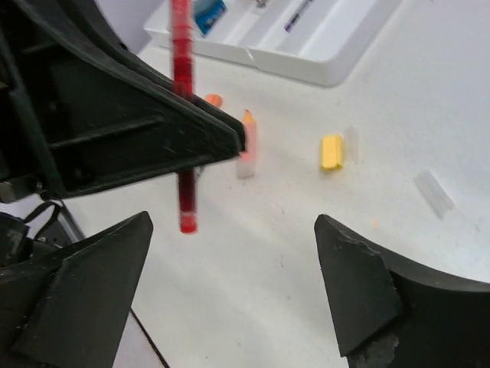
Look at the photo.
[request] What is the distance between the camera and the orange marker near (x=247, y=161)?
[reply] 37.1 centimetres
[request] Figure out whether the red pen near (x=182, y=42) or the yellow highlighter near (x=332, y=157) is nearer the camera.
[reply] the red pen
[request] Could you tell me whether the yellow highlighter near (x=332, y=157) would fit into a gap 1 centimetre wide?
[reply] nope
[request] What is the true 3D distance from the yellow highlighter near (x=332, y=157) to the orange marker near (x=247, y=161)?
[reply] 10.5 centimetres
